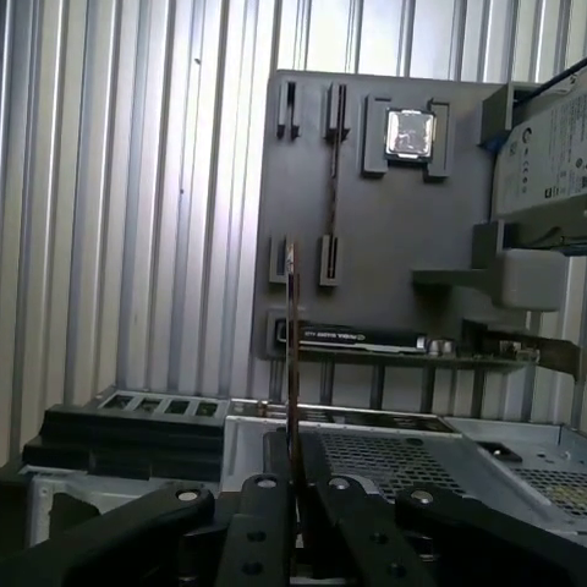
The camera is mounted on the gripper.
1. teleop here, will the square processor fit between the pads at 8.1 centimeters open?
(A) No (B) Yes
(B)
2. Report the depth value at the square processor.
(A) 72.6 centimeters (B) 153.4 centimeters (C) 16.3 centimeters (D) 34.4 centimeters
(D)
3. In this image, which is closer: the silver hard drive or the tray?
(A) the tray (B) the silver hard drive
(B)
